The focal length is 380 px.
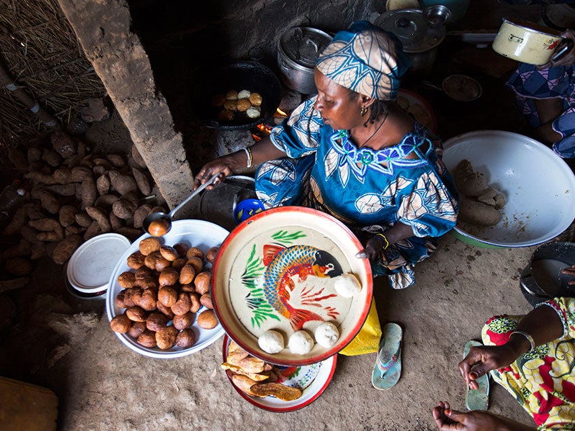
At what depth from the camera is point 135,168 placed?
2.96 m

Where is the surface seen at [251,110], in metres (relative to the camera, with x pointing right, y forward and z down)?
(-0.28, 2.92, -0.81)

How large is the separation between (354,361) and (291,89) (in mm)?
2176

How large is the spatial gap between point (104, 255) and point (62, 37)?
1.60 m

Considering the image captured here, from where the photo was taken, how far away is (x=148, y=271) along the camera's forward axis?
2351 millimetres

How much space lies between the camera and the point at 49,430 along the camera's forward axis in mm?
2108

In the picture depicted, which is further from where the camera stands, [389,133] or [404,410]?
[404,410]

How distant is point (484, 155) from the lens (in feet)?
9.63

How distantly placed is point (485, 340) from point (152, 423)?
1973 mm

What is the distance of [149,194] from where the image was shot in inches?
114

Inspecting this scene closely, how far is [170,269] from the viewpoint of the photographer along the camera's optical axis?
2.33m

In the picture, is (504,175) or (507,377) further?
(504,175)

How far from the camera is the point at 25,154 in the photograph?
9.96ft

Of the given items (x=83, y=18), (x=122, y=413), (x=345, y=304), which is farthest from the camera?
(x=122, y=413)

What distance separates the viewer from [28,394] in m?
2.05

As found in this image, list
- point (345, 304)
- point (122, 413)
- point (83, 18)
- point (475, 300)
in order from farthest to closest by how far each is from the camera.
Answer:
point (475, 300) > point (122, 413) > point (345, 304) > point (83, 18)

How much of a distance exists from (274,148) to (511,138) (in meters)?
1.90

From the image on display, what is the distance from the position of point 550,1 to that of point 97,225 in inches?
157

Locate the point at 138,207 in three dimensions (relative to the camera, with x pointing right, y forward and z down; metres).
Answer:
(-1.10, 2.80, -0.06)

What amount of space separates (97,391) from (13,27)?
2429 millimetres

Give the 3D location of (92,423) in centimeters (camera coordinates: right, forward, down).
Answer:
(-115, 223, 122)

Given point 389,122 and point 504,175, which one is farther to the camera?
point 504,175

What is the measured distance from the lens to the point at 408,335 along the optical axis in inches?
101
